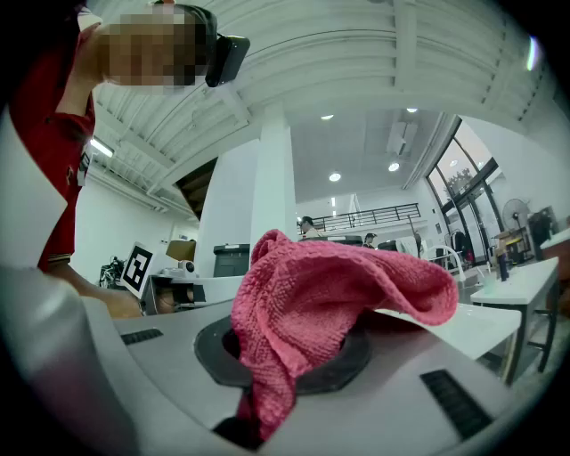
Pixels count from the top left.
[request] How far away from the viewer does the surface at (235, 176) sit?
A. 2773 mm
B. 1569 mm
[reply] B. 1569 mm
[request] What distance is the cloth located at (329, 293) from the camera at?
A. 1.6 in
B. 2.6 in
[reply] B. 2.6 in
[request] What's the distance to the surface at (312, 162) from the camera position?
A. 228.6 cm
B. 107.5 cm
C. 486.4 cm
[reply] C. 486.4 cm
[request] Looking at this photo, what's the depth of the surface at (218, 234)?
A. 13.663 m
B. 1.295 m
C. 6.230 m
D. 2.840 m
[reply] B. 1.295 m
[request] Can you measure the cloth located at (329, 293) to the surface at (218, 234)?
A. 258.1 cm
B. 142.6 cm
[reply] B. 142.6 cm
